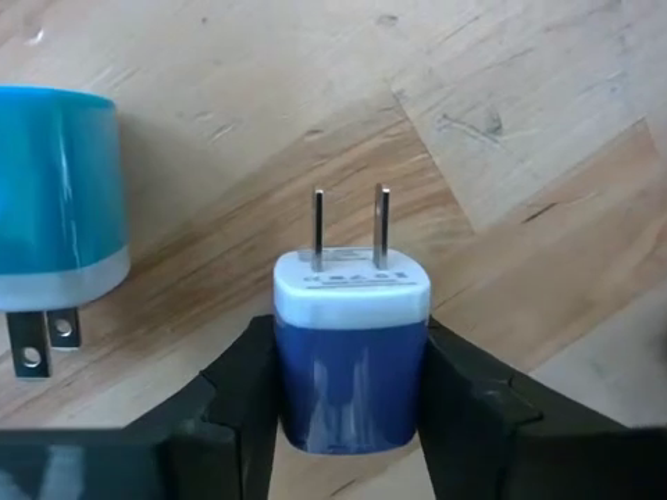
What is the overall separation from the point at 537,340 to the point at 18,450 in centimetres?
11.9

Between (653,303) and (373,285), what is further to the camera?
(653,303)

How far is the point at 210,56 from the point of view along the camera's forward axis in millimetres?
89

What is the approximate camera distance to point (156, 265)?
98 mm

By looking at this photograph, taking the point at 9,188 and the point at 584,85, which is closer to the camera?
the point at 9,188

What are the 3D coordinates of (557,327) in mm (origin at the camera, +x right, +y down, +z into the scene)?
(59, 20, 122)

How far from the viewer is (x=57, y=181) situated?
0.067 metres

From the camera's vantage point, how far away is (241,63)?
3.55 inches

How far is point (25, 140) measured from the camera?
6.3 centimetres

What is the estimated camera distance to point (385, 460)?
0.406ft

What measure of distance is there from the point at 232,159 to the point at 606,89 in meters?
0.086

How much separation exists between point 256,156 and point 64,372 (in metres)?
0.067

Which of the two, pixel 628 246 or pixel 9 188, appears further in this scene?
pixel 628 246

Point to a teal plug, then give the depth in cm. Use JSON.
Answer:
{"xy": [7, 188], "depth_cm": 6.3}

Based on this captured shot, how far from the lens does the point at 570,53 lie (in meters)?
0.103

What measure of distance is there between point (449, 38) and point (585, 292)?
7.3 cm

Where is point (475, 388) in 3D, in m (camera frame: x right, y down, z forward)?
(0.022, 0.021, 0.071)

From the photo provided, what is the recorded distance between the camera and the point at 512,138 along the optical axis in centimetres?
10.6
